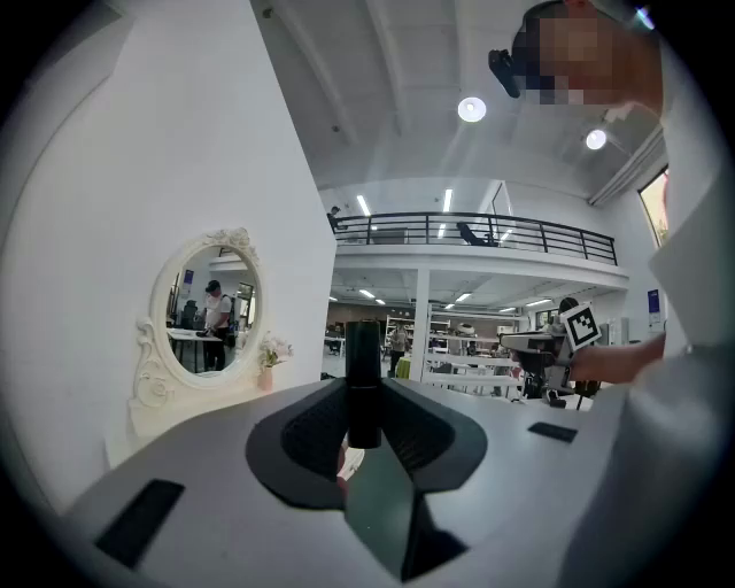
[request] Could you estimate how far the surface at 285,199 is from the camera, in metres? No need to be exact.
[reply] 0.9 m
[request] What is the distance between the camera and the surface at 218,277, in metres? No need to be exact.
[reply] 0.6 m
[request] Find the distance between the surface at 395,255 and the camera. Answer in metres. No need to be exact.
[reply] 3.3 m
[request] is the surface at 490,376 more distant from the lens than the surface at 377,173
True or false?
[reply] False
